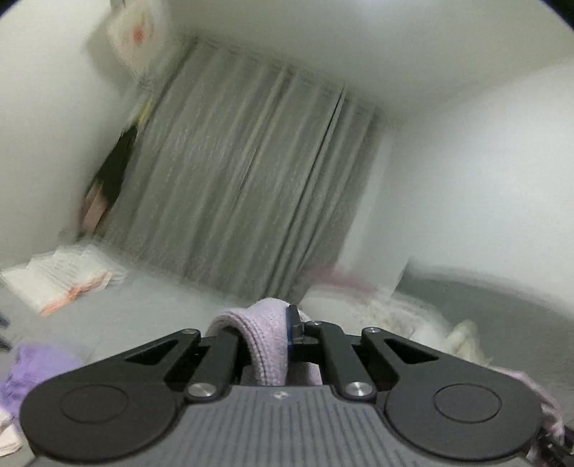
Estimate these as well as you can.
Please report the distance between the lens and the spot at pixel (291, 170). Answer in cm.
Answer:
About 244.2cm.
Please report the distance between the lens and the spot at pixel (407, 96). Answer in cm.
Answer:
About 211.9cm.
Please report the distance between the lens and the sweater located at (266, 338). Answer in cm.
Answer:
About 9.8cm.
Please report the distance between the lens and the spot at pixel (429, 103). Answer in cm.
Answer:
About 204.8cm.
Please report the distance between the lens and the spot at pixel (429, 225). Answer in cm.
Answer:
About 182.6cm.
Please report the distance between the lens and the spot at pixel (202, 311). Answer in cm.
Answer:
About 107.7cm.
